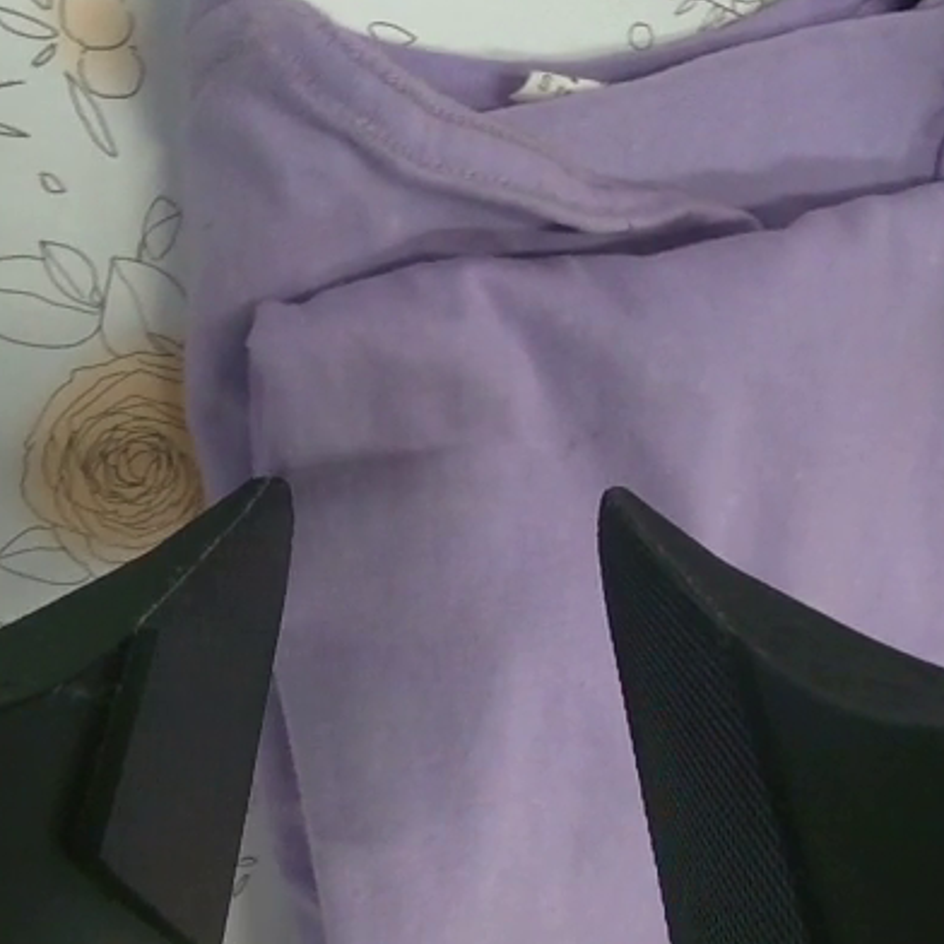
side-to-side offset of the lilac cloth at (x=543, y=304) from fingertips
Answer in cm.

right: 1.8 cm

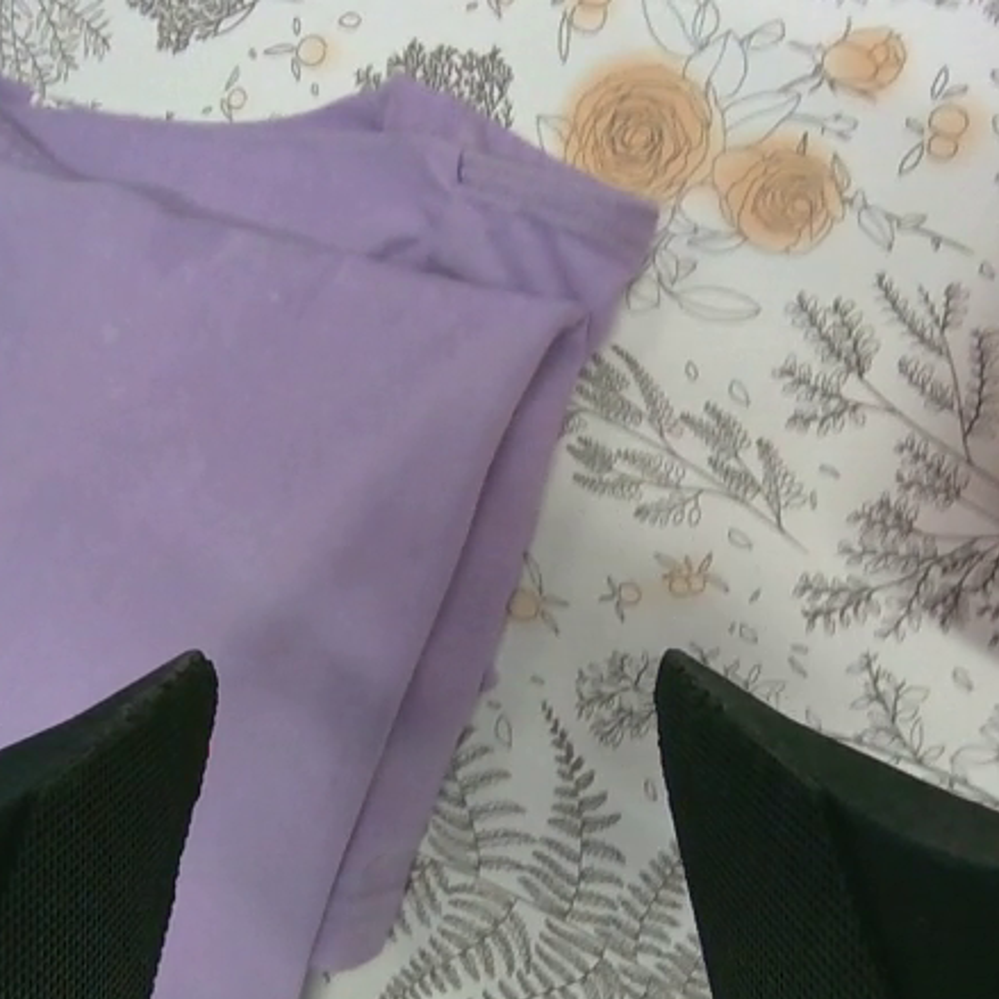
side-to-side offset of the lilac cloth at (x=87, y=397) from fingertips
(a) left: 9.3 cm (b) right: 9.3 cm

(a) left: 9.3 cm

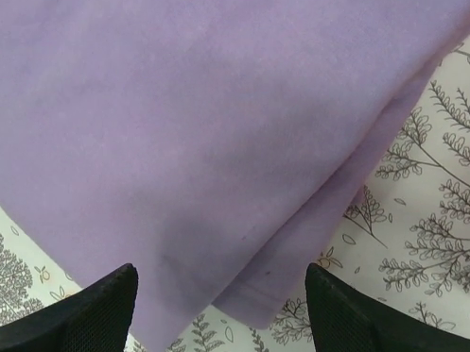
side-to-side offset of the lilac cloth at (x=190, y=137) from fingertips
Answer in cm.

left: 1.4 cm

